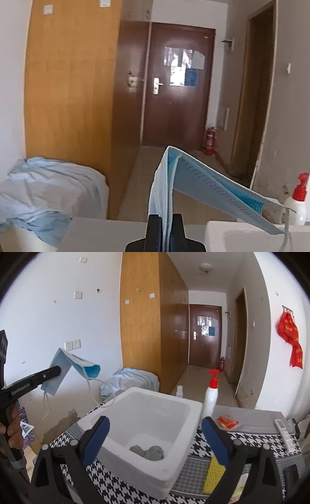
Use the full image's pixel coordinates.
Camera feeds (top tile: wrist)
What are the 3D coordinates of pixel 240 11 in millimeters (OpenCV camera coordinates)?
(1167, -1644, 2981)

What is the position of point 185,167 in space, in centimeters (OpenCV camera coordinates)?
(1.6, 2.1, 12.4)

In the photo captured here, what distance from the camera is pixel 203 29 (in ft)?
12.175

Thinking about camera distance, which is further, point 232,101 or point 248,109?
point 232,101

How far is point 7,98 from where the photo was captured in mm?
1182

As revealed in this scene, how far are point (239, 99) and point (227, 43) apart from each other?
1.179 m

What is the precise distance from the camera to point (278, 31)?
1898 millimetres

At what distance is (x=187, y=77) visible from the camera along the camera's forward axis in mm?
3853

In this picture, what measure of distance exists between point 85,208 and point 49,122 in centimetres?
59.6

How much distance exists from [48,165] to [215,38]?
3322 millimetres

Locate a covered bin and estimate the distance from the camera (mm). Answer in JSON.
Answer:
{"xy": [44, 199], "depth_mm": 1036}

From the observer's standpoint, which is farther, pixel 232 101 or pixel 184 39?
pixel 184 39

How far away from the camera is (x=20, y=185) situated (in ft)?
3.723

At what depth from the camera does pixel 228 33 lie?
3591mm

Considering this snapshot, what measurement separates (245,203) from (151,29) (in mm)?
3944

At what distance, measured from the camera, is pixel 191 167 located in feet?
0.404

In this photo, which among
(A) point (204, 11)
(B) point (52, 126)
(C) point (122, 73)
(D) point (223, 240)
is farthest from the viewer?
(A) point (204, 11)

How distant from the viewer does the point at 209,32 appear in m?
3.713

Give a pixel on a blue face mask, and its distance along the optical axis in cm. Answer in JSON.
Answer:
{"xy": [213, 192], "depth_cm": 12.9}
